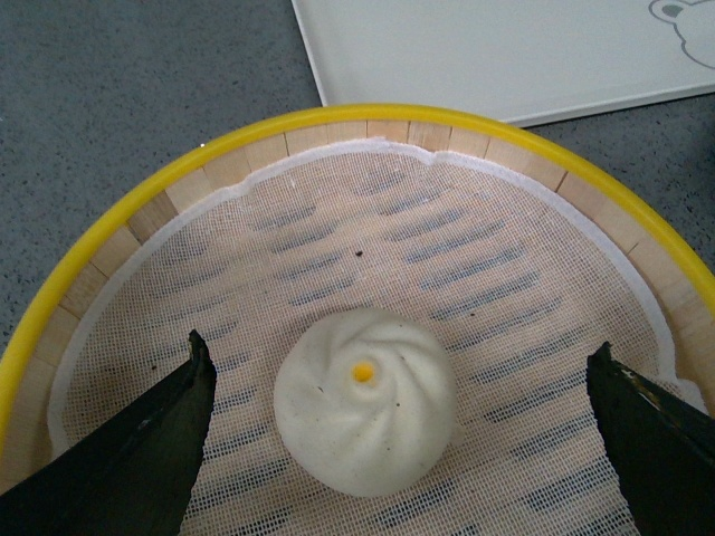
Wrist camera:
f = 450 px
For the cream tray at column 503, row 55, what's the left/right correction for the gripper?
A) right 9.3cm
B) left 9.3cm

A

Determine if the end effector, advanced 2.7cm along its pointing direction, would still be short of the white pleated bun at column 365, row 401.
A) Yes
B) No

B

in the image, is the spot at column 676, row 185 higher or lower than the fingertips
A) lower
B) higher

B

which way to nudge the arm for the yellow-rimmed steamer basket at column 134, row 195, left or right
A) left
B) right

A

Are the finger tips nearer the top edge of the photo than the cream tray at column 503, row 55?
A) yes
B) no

B

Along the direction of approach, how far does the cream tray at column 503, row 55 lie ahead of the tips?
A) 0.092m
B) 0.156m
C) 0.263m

C

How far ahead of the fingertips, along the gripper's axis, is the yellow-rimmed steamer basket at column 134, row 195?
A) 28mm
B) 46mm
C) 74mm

C

